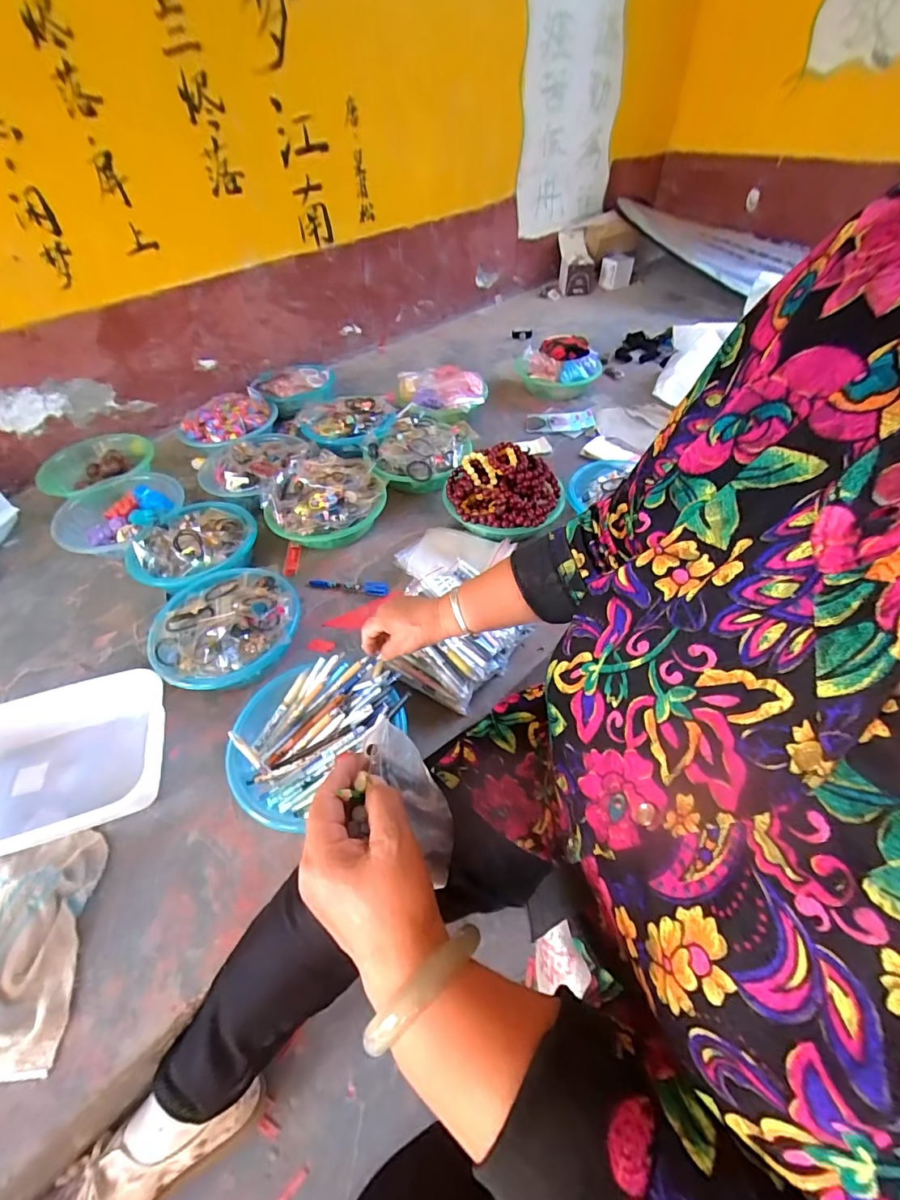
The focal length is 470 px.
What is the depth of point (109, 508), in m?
0.95
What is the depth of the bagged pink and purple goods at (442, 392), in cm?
121.0
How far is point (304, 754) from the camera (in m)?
0.59
